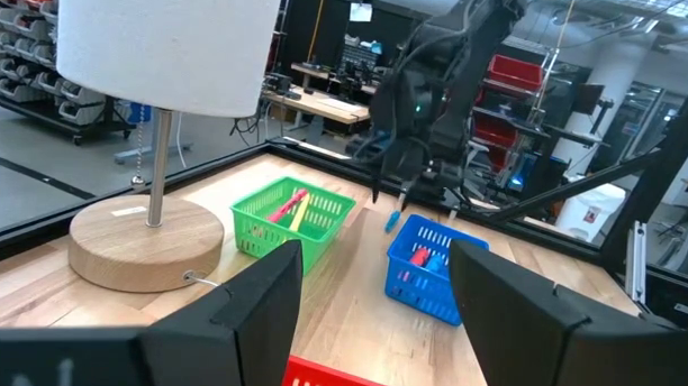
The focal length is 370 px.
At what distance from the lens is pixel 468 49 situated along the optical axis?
0.480 m

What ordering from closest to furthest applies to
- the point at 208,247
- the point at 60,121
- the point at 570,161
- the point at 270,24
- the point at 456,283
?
the point at 456,283 < the point at 270,24 < the point at 208,247 < the point at 60,121 < the point at 570,161

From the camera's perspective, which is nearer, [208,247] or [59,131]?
[208,247]

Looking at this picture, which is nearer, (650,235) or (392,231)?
(392,231)

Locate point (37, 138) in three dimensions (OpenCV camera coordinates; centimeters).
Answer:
(-231.2, -41.1, 273.1)

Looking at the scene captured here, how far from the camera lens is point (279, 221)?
0.500m

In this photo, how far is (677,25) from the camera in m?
3.862

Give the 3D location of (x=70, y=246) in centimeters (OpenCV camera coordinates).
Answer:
(-25.0, 4.9, 33.0)

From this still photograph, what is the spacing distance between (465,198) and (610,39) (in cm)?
443.6

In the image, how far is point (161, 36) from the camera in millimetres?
260

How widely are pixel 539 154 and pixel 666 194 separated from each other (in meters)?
3.303

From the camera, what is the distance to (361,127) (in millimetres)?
2402

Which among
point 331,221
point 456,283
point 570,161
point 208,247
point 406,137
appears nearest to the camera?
point 456,283

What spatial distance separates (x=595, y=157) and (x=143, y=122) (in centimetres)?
432.6

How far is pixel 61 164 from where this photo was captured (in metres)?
2.466

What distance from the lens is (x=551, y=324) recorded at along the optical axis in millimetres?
62

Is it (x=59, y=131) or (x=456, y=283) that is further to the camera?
(x=59, y=131)

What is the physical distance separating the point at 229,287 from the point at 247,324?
0.045ft

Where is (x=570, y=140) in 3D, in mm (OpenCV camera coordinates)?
(2209, -509, 3515)

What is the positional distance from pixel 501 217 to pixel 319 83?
4555mm

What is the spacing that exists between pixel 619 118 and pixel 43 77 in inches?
200.65

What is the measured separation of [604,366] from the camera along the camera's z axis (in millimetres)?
51

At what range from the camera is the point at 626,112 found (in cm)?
353.3
